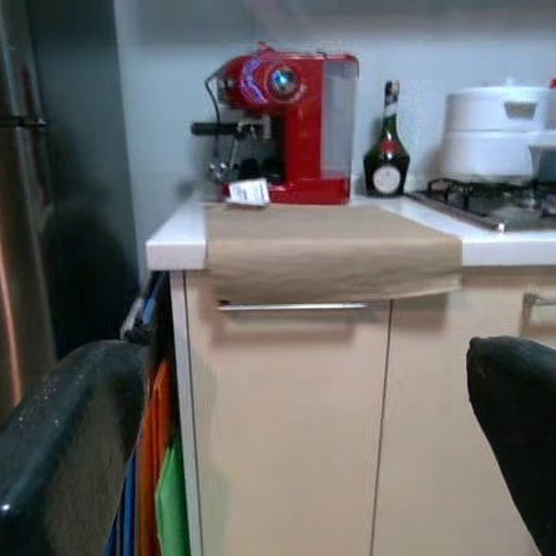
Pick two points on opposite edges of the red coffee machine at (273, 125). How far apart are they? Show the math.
True size ≈ 24.1 cm
Edge pixels: (269, 187), (278, 51)
Size in pixels = √((278 − 269)² + (187 − 51)²) = 136 px
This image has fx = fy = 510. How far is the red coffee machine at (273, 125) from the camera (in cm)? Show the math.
Distance from the camera = focal length × true size / size in pixels = 510 × 24.1 / 136 = 90.4 cm
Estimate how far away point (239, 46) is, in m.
1.085
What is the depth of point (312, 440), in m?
0.768
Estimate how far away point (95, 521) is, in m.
0.075
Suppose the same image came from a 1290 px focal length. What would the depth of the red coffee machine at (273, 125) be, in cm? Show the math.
Distance from the camera = focal length × true size / size in pixels = 1290 × 24.1 / 136 = 228.6 cm
